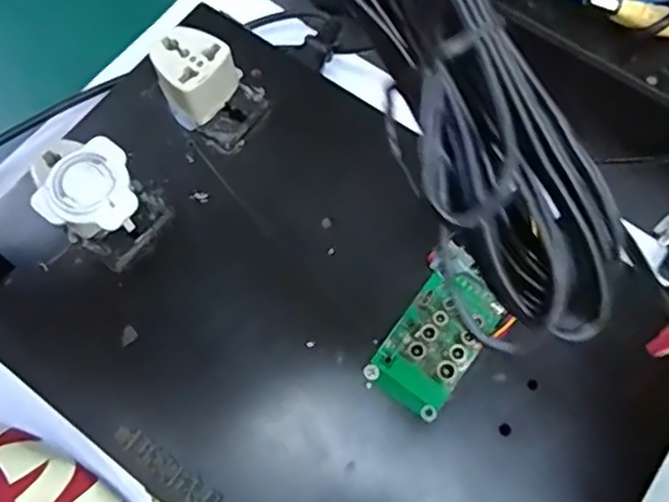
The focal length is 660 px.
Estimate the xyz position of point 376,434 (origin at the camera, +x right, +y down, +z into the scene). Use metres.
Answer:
(0.020, 0.086, 0.308)

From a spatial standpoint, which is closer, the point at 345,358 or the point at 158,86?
the point at 345,358

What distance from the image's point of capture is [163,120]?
37.2 cm

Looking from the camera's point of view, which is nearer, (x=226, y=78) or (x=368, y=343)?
(x=368, y=343)

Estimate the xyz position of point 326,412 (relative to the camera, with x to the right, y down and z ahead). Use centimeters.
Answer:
(-0.4, 7.7, 31.3)

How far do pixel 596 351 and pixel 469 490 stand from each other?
8.8 cm

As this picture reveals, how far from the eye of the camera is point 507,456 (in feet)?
1.00

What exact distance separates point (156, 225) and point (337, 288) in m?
0.10

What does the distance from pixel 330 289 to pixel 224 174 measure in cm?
8.9

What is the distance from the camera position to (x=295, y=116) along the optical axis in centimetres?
37.5

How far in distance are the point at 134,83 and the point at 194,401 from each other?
19.1 centimetres

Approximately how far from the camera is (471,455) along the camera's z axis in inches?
11.98

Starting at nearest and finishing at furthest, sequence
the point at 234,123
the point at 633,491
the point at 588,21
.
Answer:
the point at 633,491
the point at 588,21
the point at 234,123

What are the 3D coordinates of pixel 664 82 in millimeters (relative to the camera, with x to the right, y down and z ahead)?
(159, -81, 317)

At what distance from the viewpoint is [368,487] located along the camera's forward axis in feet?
0.98

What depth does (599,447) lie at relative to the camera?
300 mm

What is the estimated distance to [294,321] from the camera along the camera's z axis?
33.1 centimetres

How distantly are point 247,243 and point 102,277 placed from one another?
3.04 inches

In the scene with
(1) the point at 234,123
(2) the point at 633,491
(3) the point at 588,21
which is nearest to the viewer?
(2) the point at 633,491

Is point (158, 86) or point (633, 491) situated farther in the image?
point (158, 86)

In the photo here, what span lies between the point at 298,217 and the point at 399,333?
8.1 cm

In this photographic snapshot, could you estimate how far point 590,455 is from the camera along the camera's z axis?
0.30m

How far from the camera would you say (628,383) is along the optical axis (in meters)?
0.30
